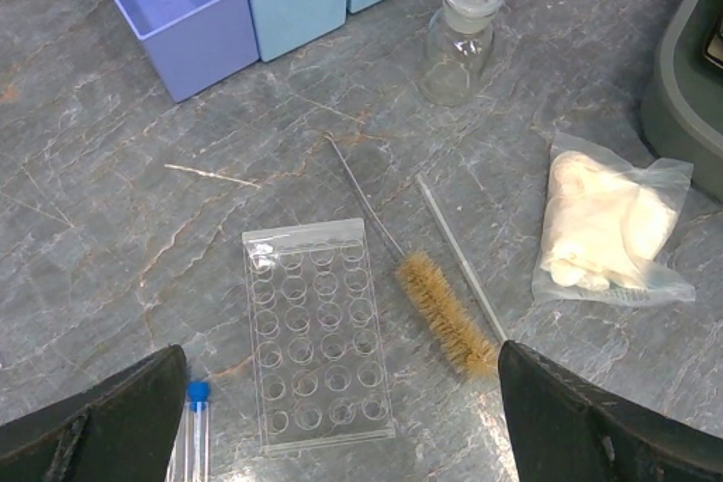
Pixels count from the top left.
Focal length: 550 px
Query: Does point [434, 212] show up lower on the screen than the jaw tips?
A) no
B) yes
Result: A
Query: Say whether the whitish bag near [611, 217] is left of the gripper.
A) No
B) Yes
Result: A
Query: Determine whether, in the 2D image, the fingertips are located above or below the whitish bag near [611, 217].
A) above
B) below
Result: B
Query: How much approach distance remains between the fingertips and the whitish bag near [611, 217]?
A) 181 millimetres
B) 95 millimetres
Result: A
